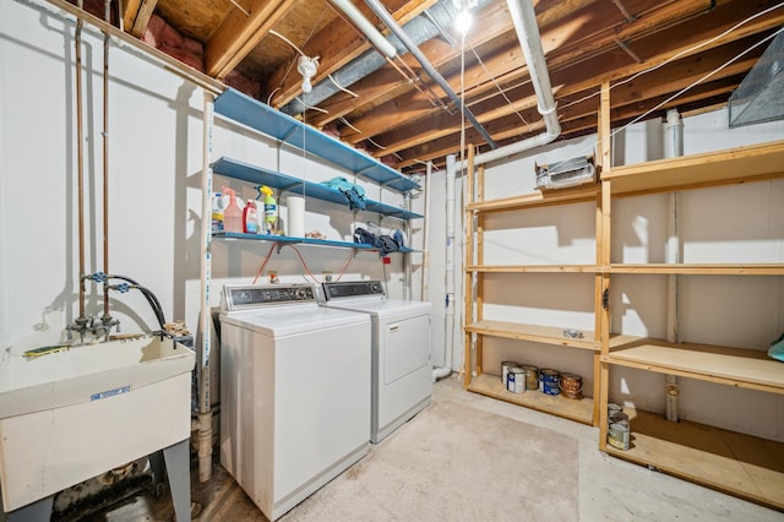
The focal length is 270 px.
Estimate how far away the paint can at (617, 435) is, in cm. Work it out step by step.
Edges: (622, 420), (622, 450)
Real span ≈ 20.0 cm
Span in the image = 450 − 420 = 30 px
Depth = focal length × real span / span in the image = 270 × 20.0 / 30 = 180.0 cm
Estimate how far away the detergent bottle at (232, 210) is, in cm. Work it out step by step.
Edges: (232, 188), (233, 232)
Real span ≈ 28.2 cm
Span in the image = √((233 − 232)² + (232 − 188)²) = 44 px
Depth = focal length × real span / span in the image = 270 × 28.2 / 44 = 173.0 cm
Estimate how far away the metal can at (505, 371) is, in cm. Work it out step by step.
Edges: (512, 361), (501, 382)
Real span ≈ 24.7 cm
Span in the image = √((512 − 501)² + (382 − 361)²) = 24 px
Depth = focal length × real span / span in the image = 270 × 24.7 / 24 = 277.9 cm
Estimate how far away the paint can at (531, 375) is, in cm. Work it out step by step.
Edges: (529, 364), (534, 390)
Real span ≈ 25.7 cm
Span in the image = √((534 − 529)² + (390 − 364)²) = 26 px
Depth = focal length × real span / span in the image = 270 × 25.7 / 26 = 266.9 cm
